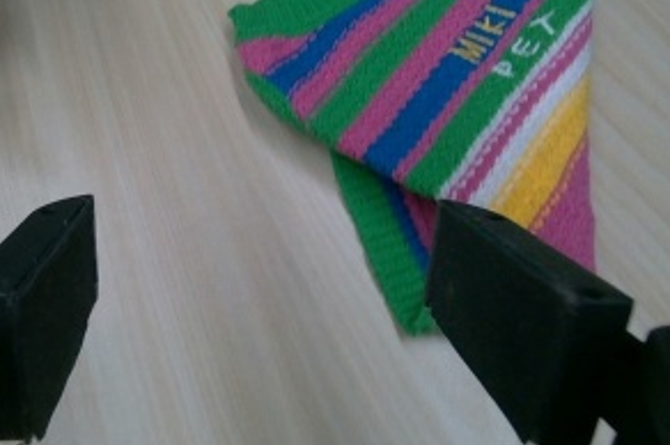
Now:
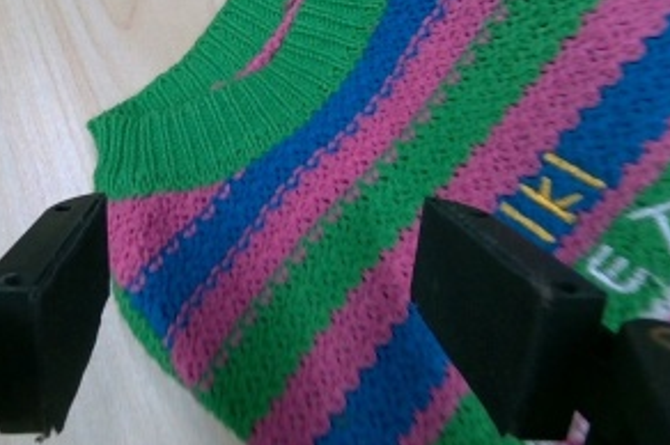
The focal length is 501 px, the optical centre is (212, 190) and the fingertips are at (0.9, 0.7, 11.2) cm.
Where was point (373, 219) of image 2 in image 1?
[397, 43]
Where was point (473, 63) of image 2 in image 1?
out of view
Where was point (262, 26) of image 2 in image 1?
out of view
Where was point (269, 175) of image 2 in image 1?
[338, 27]
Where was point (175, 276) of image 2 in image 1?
[289, 73]
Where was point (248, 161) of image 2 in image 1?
[325, 22]
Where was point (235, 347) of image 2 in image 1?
[326, 102]
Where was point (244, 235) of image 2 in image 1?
[325, 55]
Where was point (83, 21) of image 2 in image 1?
out of view
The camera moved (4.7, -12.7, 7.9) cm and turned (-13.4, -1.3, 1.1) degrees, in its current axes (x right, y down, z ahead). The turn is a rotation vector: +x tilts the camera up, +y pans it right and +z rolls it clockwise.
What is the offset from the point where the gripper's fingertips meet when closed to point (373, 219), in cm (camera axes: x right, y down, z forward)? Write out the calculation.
In image 1: (397, 43)
Lens distortion: small
With the camera's turn undone = (397, 43) rotated by (13.4, 1.3, -1.1) degrees = (426, -103)
Shift in y = -103 − 219 = -322 px
Pixels from centre = -103 − 190 = -293 px
Depth = (focal length × move down − pixels from centre × move ahead) ÷ shift = (501 × (-12.7) − (-293) × 7.9) ÷ (-322) = (-6362.7 − (-2314.7)) ÷ (-322) = -4048 ÷ (-322) = 12.6 cm
Right of the camera = (x − centre x) × depth ÷ focal length = (373 − 212) × 12.6 ÷ 501 = 4.0 cm
Down from the camera = (y − centre y) × depth ÷ focal length = (219 − 190) × 12.6 ÷ 501 = 0.7 cm
From the fingertips = (right, down, depth) − fingertips = (4.0, 0.7, 12.6) − (0.9, 0.7, 11.2) = (3.1, 0.0, 1.4) cm
If I closed now, would that point be between the fingertips? maybe
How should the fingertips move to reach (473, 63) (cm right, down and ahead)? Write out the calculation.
In image 1: out of view, so can't triangulate
Depth ≈ 12.9 cm
Right of the camera = (x − centre x) × depth ÷ focal length = (473 − 212) × 12.9 ÷ 501 = 6.7 cm
Down from the camera = (y − centre y) × depth ÷ focal length = (63 − 190) × 12.9 ÷ 501 = -3.3 cm
From the fingertips = (right, down, depth) − fingertips = (6.7, -3.3, 12.9) − (0.9, 0.7, 11.2) = (5.8, -4.0, 1.7) cm
If I closed now, would that point be between the fingertips? no
